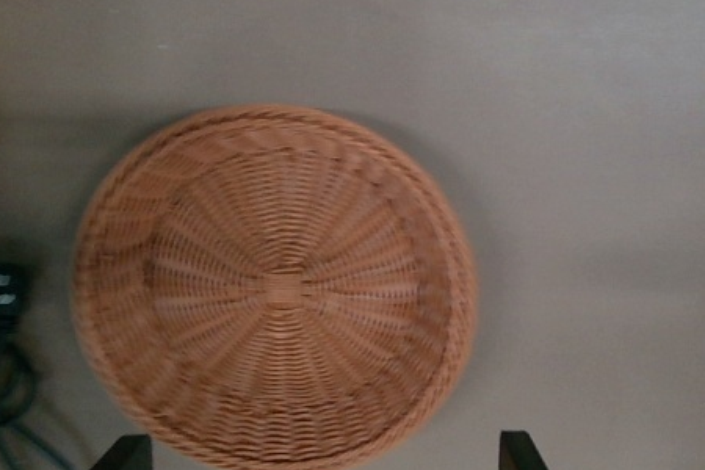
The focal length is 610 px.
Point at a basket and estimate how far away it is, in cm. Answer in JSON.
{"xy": [276, 284], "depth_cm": 48.0}
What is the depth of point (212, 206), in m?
0.465
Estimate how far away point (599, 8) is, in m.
0.455
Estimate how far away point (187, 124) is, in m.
0.411
